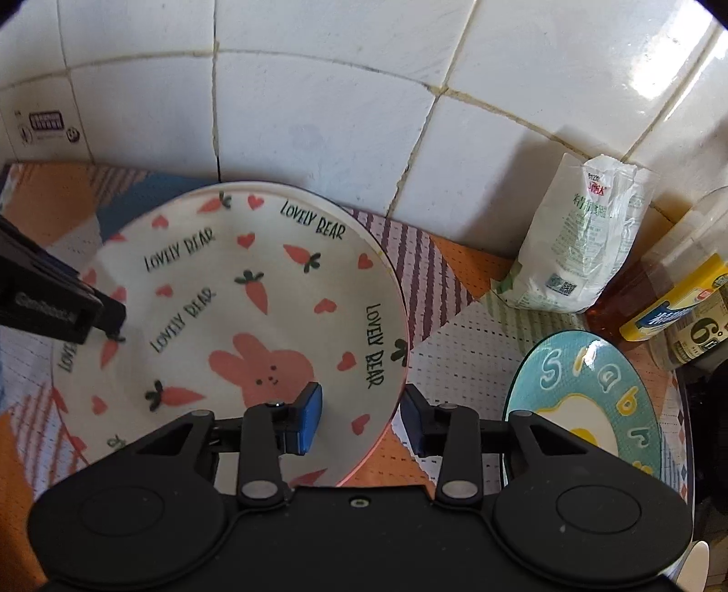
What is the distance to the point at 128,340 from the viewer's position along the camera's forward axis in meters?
0.156

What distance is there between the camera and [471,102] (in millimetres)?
179

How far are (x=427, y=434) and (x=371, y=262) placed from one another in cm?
10.7

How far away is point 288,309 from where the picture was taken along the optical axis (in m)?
0.183

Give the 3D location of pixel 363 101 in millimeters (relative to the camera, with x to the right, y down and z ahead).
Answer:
(3, -139, 192)

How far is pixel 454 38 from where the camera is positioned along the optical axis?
0.143 metres

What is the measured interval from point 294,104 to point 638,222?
281mm

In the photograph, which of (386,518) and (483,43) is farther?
(483,43)

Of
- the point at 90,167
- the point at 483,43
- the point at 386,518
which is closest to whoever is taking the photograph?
the point at 386,518

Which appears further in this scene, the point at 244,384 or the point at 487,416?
the point at 487,416

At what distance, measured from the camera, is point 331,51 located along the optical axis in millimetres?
161

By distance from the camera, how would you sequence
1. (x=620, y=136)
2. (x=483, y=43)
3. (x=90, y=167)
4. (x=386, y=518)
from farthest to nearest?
(x=90, y=167)
(x=620, y=136)
(x=483, y=43)
(x=386, y=518)

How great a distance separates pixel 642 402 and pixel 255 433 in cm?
32.5

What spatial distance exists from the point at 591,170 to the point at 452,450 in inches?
8.18

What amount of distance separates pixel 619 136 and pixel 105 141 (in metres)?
0.424

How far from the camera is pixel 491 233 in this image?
10.89 inches

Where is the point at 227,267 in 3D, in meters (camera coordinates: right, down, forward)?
(-0.077, -0.026, 0.187)

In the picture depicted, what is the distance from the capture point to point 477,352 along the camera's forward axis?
24.0cm

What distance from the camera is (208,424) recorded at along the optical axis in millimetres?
82

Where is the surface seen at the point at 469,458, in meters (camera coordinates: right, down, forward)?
(0.024, 0.032, 0.067)

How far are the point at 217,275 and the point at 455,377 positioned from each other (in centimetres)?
16.8

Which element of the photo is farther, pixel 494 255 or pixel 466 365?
pixel 494 255

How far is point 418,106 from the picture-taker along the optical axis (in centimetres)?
19.0
